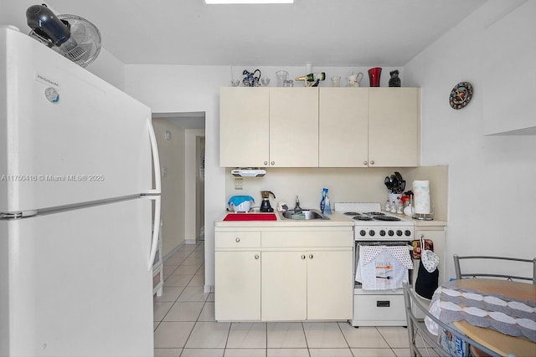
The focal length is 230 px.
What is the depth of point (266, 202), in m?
2.494
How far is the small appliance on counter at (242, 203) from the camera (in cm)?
242.8
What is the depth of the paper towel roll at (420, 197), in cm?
203.7
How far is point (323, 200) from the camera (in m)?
2.488
